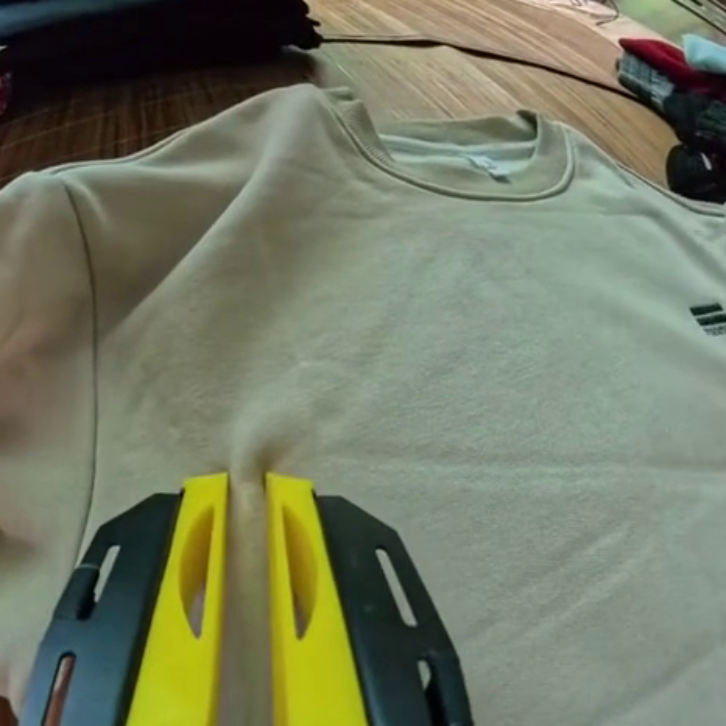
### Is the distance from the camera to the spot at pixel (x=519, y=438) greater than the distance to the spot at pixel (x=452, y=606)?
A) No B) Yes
B) Yes

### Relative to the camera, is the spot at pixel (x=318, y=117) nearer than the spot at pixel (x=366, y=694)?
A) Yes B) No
B) No

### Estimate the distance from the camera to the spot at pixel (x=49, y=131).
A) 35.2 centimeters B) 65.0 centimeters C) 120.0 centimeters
A) 35.2 centimeters

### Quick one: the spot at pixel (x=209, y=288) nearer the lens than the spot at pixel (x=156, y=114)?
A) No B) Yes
B) Yes

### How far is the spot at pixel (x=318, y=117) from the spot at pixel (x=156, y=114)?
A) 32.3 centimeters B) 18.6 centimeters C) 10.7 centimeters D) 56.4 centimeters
B) 18.6 centimeters

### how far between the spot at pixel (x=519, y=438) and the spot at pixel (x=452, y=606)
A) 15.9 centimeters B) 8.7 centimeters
B) 8.7 centimeters

